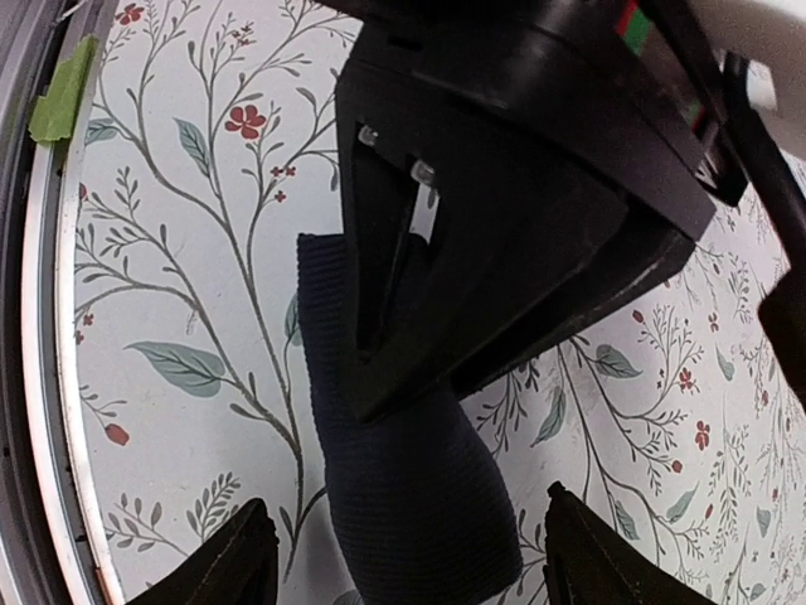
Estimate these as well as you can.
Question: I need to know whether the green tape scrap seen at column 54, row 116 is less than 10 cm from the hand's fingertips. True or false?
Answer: false

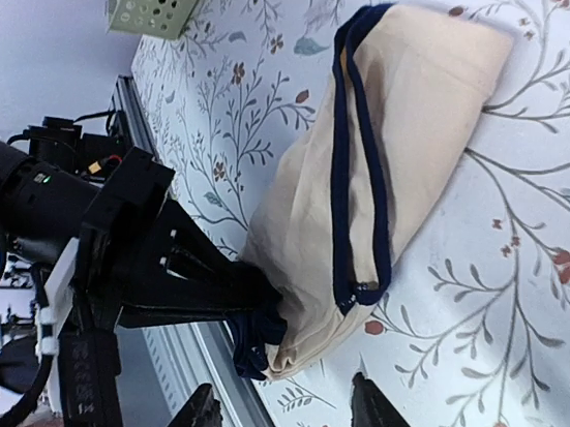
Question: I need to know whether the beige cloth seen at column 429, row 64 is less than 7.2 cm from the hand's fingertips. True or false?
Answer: false

